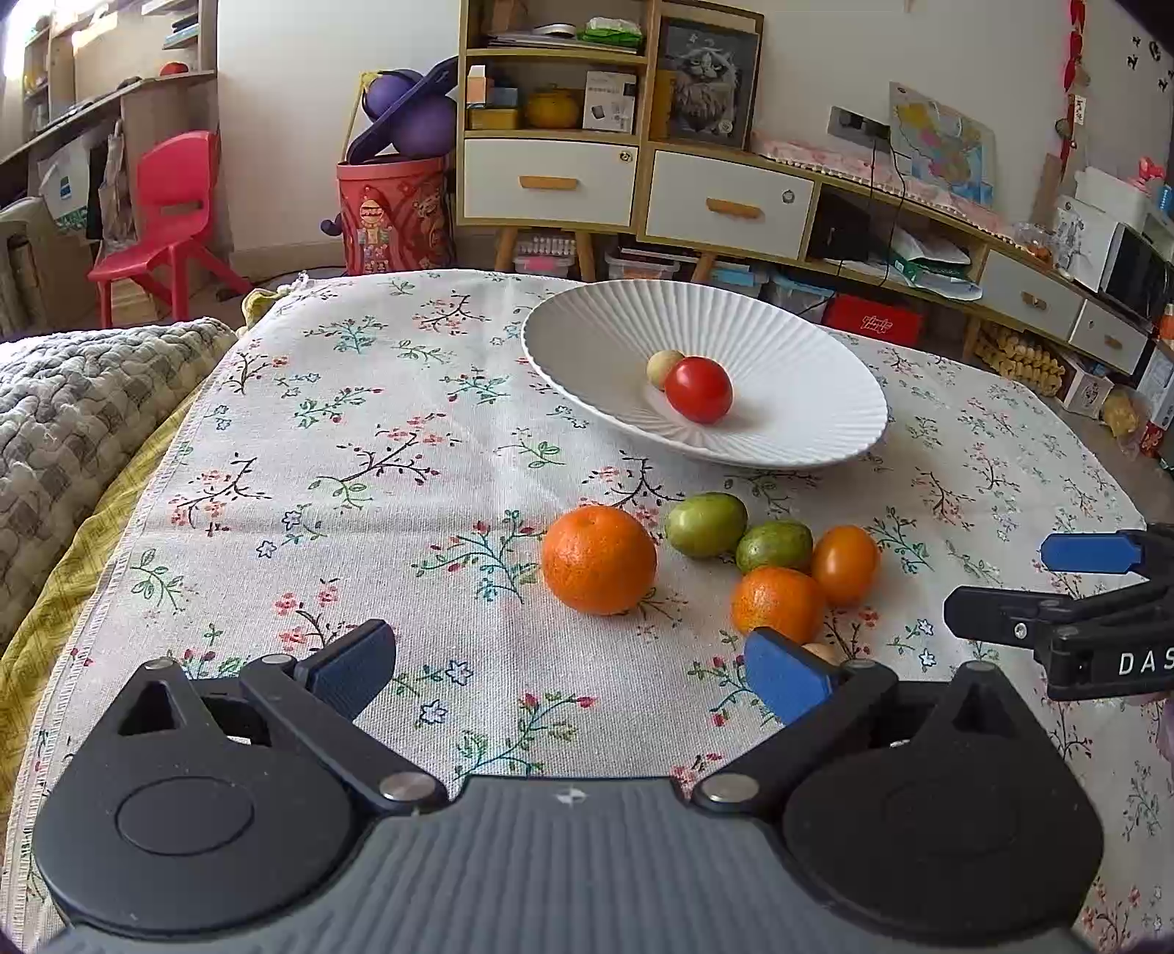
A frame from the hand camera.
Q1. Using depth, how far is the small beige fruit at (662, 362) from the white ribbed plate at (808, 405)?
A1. ~9.0 cm

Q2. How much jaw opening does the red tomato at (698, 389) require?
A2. ~3.7 cm

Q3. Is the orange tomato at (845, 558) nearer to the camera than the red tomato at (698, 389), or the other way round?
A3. The orange tomato

